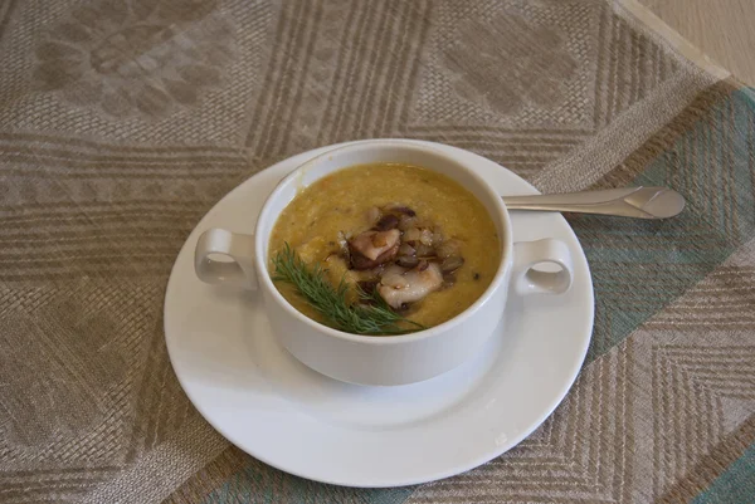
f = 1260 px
I'd like to know how much farther the metal spoon located at (607, 202) is than the fresh dill sprig located at (337, 301) from where the camera is. Reply in plain English. Taking the fresh dill sprig located at (337, 301) as the reference, the metal spoon located at (607, 202) is farther away by 9 cm.
I'd like to know how much farther the surface at (605, 24) is than the white saucer located at (354, 412) from where the camera is. Reply in plain English. Taking the white saucer located at (354, 412) as the reference, the surface at (605, 24) is farther away by 19 cm.
I'd like to know how much farther the surface at (151, 117) is than the white ceramic soup bowl located at (395, 347) from where the camera is. Reply in plain English. Taking the white ceramic soup bowl located at (395, 347) as the reference, the surface at (151, 117) is farther away by 19 cm.
So how far away from us is the surface at (685, 410) in this picture? Reply in plain English. The depth of the surface at (685, 410) is 55 cm.
